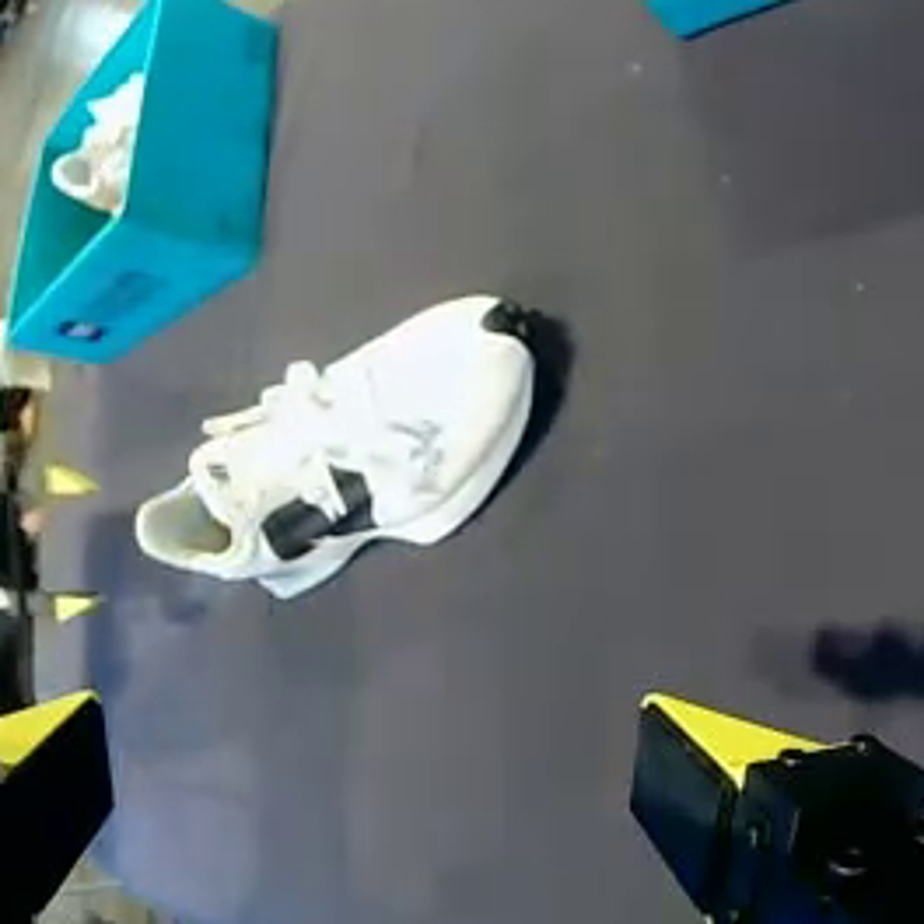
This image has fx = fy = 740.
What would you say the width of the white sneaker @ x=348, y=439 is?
11.2 centimetres
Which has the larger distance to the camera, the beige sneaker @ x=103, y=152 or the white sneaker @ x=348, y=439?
the beige sneaker
